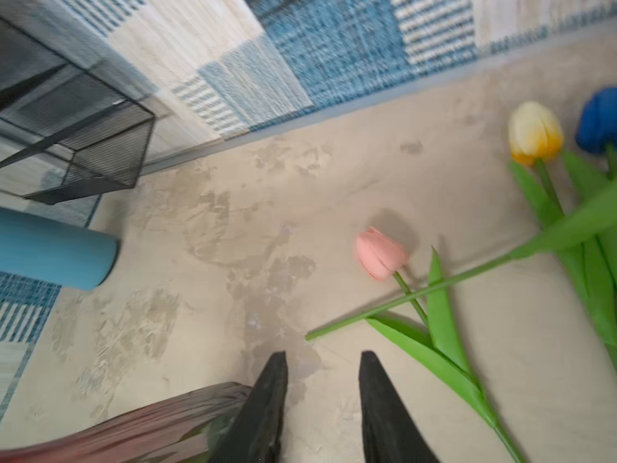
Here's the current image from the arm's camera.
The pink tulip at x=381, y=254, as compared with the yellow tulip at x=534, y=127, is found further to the left in the image.
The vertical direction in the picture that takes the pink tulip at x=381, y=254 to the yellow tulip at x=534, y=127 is up.
